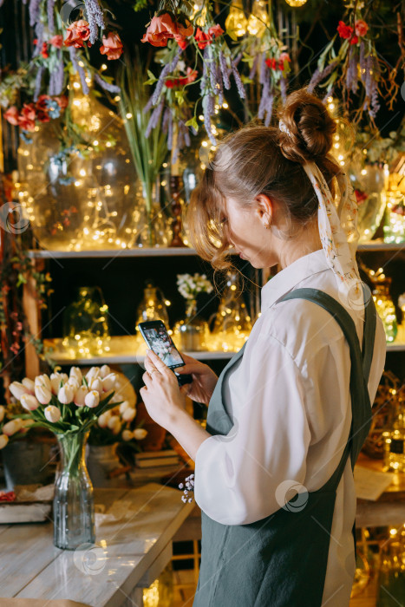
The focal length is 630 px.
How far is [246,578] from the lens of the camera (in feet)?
3.60

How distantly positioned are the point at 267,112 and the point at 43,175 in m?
0.79

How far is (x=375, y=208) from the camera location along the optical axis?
2.29 meters

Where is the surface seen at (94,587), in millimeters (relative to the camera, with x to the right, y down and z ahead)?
(-239, 626, 1398)

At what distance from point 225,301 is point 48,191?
2.39ft

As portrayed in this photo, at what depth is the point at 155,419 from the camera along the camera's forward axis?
1.21 meters

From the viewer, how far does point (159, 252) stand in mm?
2195

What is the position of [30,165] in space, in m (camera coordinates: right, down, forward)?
(-0.59, -0.48, 2.19)

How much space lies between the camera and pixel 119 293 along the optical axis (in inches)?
99.9

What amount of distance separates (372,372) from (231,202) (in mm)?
416

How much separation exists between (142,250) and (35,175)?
45 cm

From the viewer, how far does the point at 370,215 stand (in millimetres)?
2291

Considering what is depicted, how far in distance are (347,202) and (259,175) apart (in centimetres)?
23

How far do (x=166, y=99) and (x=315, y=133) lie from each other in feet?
3.61

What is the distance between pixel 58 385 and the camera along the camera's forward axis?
1.75 m

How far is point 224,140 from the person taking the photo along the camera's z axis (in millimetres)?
1208

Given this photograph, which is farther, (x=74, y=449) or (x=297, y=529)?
(x=74, y=449)

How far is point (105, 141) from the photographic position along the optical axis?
222 centimetres

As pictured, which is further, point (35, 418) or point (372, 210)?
point (372, 210)

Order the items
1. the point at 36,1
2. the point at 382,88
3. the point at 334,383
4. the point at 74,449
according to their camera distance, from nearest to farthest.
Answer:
1. the point at 334,383
2. the point at 74,449
3. the point at 36,1
4. the point at 382,88

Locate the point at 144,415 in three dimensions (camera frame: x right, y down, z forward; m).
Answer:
(-0.22, 0.42, 2.37)

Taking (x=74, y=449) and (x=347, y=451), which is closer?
(x=347, y=451)

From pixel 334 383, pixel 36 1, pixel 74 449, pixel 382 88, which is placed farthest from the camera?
pixel 382 88
